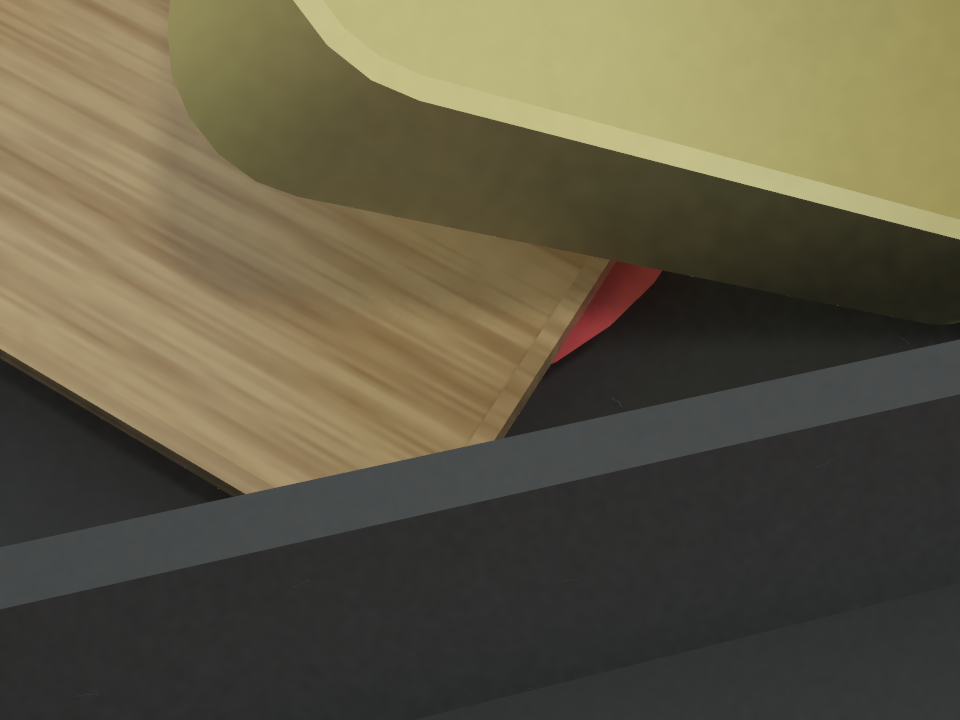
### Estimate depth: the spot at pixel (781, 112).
The spot at pixel (781, 112) appears at a camera distance of 39.3 centimeters.

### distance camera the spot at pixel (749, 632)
The camera sees the spot at pixel (749, 632) at a depth of 37.1 centimeters.

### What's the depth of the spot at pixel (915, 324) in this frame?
From the viewpoint of this photo, the spot at pixel (915, 324) is 42.7 centimeters away.

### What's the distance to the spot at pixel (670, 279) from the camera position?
The estimated depth of the spot at pixel (670, 279) from the camera is 43.1 centimeters.

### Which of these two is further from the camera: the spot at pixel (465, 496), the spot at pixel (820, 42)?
Measured from the camera, the farther of the spot at pixel (465, 496) and the spot at pixel (820, 42) is the spot at pixel (820, 42).

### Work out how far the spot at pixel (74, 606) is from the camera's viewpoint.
The camera sees the spot at pixel (74, 606) at a depth of 20.6 centimeters.

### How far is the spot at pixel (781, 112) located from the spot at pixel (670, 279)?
The direct distance between the spot at pixel (781, 112) and the spot at pixel (670, 279) works out to 7.0 centimeters.

